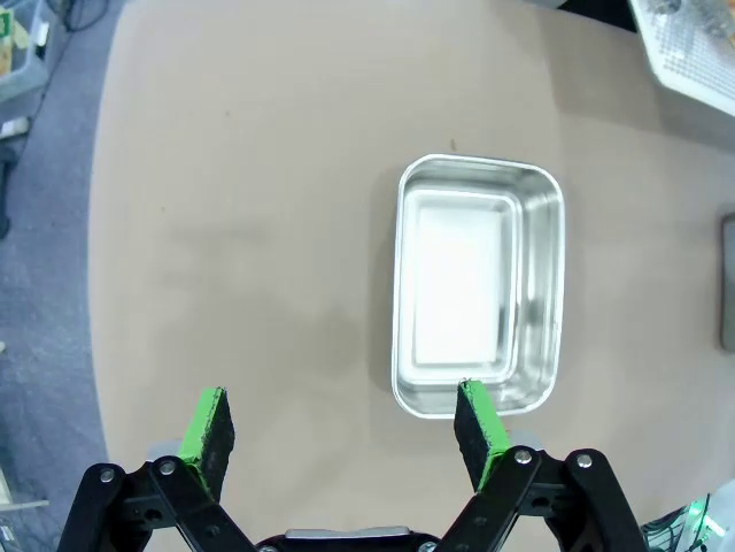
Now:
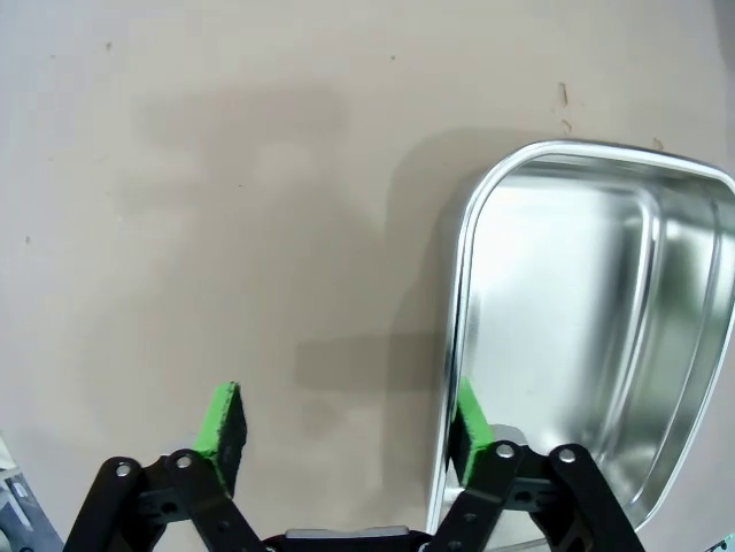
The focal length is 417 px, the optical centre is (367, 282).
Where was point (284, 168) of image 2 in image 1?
[316, 180]
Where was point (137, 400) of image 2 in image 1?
[217, 310]
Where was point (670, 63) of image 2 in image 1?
[520, 121]
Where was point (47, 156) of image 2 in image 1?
[185, 165]
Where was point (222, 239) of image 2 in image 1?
[283, 213]
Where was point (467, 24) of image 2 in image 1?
[403, 114]
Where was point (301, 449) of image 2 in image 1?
[316, 341]
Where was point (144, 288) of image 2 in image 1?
[236, 238]
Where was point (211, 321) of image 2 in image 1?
[273, 257]
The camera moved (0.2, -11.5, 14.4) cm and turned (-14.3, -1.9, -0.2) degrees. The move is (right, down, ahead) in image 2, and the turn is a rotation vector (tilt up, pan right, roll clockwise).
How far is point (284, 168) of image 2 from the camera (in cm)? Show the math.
Same point in image 1: (316, 180)
Lens distortion: small
Corrected for the turn = (316, 180) rotated by (14.3, 1.9, 0.2) degrees = (326, 60)
Shift in y = 60 − 168 = -108 px
Pixels from centre = 60 − 282 = -222 px
Depth = (focal length × move down − pixels from centre × move ahead) / shift = (417 × (-11.5) − (-222) × 14.4) / (-108) = (-4795.5 − (-3196.8)) / (-108) = -1598.7 / (-108) = 14.8 cm
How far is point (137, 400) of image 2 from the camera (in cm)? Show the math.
Same point in image 1: (217, 310)
Lens distortion: too large to triangulate
Estimated depth ≈ 17.5 cm
